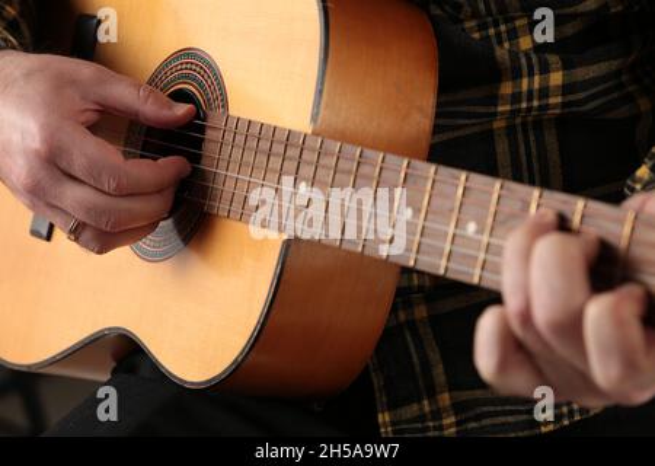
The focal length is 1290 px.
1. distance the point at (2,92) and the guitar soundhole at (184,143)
about 116 millimeters
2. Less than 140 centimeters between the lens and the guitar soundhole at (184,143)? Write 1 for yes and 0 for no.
1
